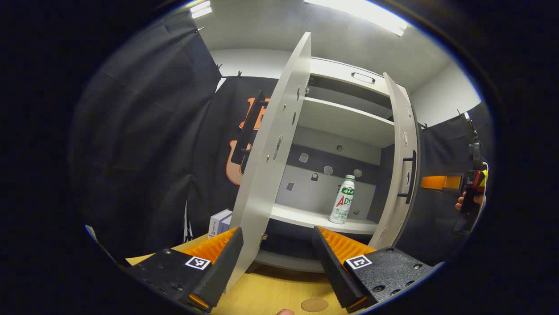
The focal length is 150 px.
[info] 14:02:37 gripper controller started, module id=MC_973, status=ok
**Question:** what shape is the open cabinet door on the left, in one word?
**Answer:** rectangular

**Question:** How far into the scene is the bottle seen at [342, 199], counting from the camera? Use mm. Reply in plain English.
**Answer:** From the lens, the bottle seen at [342, 199] is about 418 millimetres away.

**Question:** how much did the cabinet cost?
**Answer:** the photo can't tell me what the cabinet cost.

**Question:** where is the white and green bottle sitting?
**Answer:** on a shelf in the cabinet

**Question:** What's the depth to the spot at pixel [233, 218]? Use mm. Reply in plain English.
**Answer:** The distance from the camera to the spot at pixel [233, 218] comes out to 148 millimetres.

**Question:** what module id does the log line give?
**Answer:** MC_973

